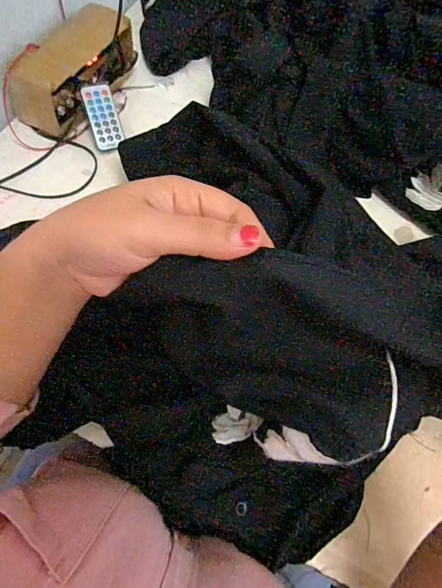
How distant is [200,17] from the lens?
0.569 metres

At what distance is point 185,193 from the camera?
19.4cm

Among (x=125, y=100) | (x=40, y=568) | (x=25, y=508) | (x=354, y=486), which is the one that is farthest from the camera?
(x=125, y=100)

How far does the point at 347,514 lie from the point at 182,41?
0.647 m

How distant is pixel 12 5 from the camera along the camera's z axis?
42.1 cm

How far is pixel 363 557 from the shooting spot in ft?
1.097

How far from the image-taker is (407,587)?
273 mm

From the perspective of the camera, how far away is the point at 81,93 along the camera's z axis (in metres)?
0.463

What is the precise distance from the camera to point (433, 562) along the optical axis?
264 mm

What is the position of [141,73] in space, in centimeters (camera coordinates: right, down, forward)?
(-12.4, -33.7, 55.1)

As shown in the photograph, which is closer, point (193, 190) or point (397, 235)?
point (193, 190)

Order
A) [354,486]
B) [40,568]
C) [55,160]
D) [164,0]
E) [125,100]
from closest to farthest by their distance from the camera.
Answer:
[40,568] < [354,486] < [55,160] < [125,100] < [164,0]

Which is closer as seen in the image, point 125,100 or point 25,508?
point 25,508

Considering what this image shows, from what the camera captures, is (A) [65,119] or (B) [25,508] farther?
(A) [65,119]

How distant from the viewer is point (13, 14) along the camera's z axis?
42.6cm

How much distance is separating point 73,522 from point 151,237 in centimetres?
18.3

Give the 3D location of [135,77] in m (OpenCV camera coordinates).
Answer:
(-0.131, -0.329, 0.547)

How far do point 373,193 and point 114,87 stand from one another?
0.389 metres

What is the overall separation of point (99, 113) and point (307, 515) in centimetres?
50.6

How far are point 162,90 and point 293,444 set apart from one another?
0.520 meters

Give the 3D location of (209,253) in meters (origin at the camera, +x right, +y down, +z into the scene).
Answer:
(-0.007, -0.020, 0.184)

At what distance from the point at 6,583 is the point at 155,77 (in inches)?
23.78

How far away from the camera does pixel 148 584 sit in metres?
0.221
